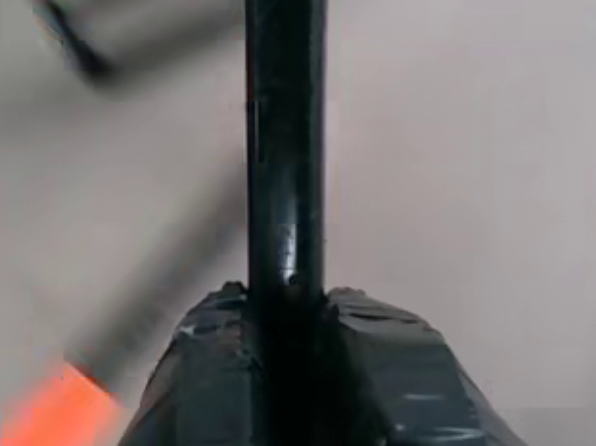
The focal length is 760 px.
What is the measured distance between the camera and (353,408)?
0.070 meters

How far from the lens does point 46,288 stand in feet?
0.780

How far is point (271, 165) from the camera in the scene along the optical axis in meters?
0.092

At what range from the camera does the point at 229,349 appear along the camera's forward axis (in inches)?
3.06

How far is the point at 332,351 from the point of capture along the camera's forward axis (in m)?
0.083

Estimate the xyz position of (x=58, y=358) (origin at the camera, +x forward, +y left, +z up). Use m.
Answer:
(0.219, 0.072, -0.041)

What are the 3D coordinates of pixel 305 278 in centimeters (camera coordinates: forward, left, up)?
(9.1, -0.1, -0.7)

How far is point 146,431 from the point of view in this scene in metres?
0.066

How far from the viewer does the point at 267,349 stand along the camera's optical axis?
0.088 m

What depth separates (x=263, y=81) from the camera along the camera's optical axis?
93 mm

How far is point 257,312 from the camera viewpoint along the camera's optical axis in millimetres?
90

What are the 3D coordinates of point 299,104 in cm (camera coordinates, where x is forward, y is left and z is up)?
(9.3, 0.0, 1.4)
